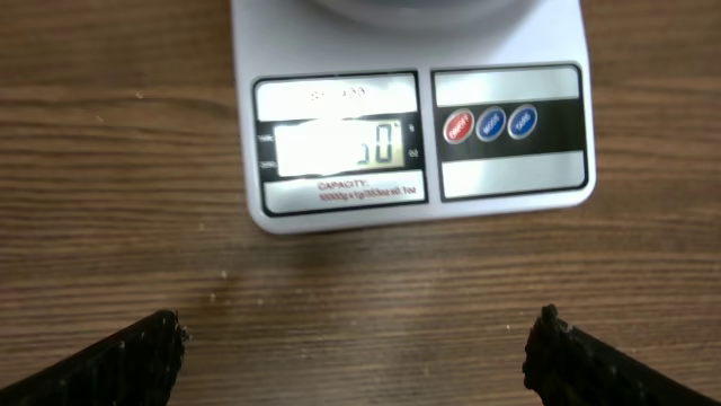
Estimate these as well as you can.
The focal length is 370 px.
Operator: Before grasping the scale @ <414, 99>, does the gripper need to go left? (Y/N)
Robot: N
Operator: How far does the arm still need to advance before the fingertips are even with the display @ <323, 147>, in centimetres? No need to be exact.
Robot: 7 centimetres
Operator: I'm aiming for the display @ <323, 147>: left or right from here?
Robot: left
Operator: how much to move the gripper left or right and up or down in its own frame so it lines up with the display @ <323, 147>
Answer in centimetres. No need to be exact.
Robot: left by 1 centimetre and up by 3 centimetres
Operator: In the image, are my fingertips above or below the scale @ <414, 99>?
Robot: below
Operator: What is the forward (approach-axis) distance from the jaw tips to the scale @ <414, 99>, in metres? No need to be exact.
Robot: 0.08 metres
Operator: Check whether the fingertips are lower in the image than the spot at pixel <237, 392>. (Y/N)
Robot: N
